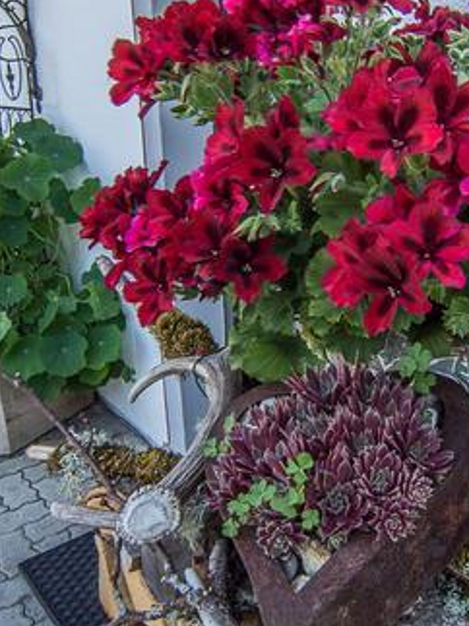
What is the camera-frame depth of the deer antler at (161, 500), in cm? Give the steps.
Edge pixels: (227, 353), (103, 531)
Physical size across the line of sight ≈ 22.7 cm
Size in the image = √((227 − 103)² + (531 − 353)²) = 217 px
Focal length ≈ 720 px
Distance = focal length × physical size ÷ size in the image = 720 × 22.7 ÷ 217 = 75.3 cm
